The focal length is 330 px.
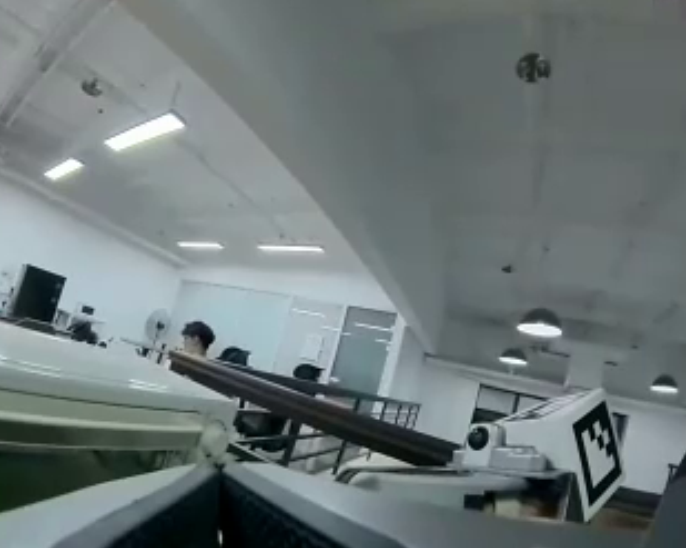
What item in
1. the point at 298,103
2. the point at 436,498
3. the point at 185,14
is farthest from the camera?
the point at 298,103

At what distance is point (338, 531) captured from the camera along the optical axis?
6.3cm

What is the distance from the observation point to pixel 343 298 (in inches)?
226.96

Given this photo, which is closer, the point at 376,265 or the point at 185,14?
the point at 185,14

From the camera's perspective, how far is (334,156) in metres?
2.026

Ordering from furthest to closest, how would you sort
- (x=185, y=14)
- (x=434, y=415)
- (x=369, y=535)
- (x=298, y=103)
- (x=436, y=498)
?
(x=434, y=415) → (x=298, y=103) → (x=185, y=14) → (x=436, y=498) → (x=369, y=535)

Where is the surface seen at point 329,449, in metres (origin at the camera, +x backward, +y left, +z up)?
(-2.968, 0.047, -1.633)

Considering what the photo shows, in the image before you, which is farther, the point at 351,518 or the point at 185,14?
the point at 185,14

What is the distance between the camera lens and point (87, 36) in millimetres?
2231

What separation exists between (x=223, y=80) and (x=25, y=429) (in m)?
1.513

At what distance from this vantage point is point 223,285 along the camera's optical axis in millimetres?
5896

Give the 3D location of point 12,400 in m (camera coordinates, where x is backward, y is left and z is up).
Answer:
(-0.175, 0.268, -0.107)

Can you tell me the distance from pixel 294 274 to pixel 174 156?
288.7 centimetres

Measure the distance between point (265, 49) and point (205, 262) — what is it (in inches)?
201.49

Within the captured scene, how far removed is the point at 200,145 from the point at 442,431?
6330 millimetres

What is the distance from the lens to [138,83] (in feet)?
9.620

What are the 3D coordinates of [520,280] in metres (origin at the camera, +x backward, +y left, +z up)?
(-4.732, -2.446, -0.064)

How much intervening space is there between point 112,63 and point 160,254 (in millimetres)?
3617

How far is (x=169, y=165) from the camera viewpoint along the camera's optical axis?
13.904ft

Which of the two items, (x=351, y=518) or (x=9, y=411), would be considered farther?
(x=9, y=411)

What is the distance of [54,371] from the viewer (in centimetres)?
22.2

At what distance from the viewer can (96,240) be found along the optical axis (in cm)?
484.1

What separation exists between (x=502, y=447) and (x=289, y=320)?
5.563 m
